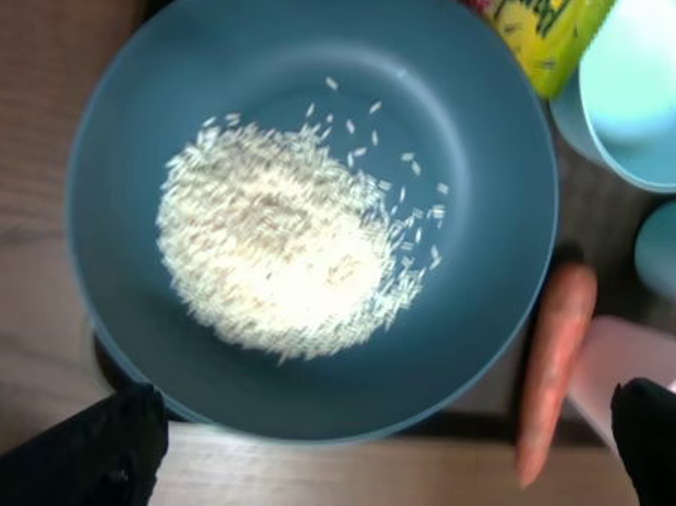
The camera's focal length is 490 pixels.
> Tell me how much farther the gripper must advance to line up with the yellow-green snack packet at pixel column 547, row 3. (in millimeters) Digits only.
159
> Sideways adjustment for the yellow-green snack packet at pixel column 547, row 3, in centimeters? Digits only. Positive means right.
7.0
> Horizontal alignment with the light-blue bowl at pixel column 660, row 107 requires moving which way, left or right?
right
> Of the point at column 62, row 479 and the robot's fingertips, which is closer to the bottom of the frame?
the point at column 62, row 479
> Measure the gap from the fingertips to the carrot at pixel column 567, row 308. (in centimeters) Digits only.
20.2
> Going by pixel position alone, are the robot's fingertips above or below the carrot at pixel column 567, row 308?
below
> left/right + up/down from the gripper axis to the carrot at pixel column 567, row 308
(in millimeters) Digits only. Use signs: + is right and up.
[101, -82]
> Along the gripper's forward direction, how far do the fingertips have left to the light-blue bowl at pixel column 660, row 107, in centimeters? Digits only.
21.7
